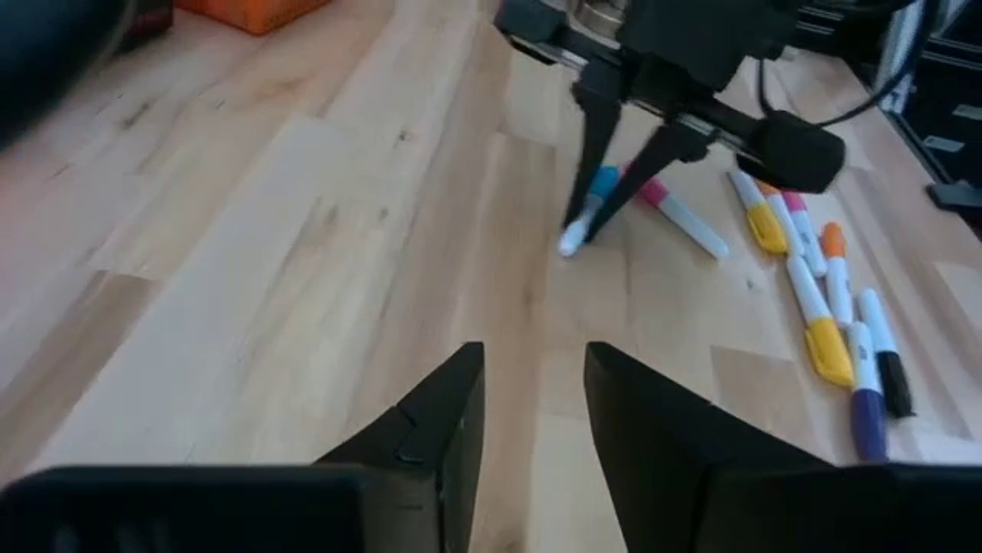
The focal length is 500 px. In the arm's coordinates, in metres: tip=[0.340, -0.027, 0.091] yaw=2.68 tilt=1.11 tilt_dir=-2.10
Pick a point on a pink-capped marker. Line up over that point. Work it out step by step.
Pink-capped marker: pixel (675, 217)
Where the gripper would land: (487, 522)
Gap right in the picture ≈ 0.114 m
Gap up in the picture ≈ 0.181 m
Picture right, in the arm's axes = (cos(yaw), sin(yaw)) = (cos(2.68), sin(2.68)) = (-0.895, 0.445)
Picture up, in the arm's axes = (-sin(yaw), cos(yaw)) = (-0.445, -0.895)
Move = gap right * picture right + gap up * picture up = 0.114 * (-0.895, 0.445) + 0.181 * (-0.445, -0.895) = (-0.183, -0.111) m
New position = tip + move = (0.340, -0.027) + (-0.183, -0.111) = (0.157, -0.138) m
Length of the move = sqrt((-0.183)^2 + (-0.111)^2) = 0.214 m
Lined up before the move (within 0.02 m)? 0.214 >= 0.02, so no
